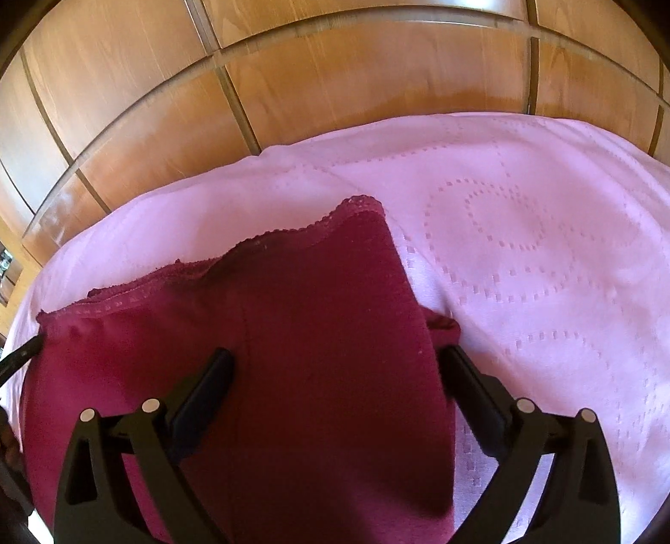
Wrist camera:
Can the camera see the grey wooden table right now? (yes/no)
no
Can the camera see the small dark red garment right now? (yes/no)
yes
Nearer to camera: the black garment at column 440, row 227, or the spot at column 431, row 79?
can't see any black garment
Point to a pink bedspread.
column 529, row 233
